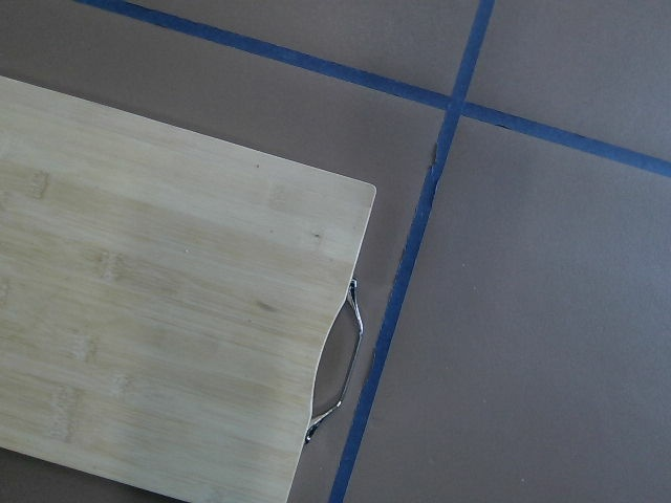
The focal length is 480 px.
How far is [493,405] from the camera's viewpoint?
34.2 centimetres

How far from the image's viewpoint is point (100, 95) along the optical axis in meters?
0.339

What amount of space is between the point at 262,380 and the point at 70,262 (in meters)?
0.152

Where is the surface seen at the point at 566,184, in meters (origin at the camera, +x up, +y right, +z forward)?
(0.046, 0.162, 0.342)

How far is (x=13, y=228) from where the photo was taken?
0.325m

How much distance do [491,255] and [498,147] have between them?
7.6cm

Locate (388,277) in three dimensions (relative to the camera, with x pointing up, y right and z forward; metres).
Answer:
(-0.019, 0.036, 0.341)

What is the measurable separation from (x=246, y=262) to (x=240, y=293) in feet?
0.071

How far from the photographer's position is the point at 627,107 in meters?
0.342

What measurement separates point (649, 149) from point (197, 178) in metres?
0.317

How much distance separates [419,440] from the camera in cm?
34.2

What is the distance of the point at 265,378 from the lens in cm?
32.7

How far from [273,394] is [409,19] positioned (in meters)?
0.277

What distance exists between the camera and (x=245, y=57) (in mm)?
340

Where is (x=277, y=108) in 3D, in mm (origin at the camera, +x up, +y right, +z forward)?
(99, -42, 340)

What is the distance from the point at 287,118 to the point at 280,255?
0.096 metres

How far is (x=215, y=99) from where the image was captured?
1.114 feet

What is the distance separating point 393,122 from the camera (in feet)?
1.118
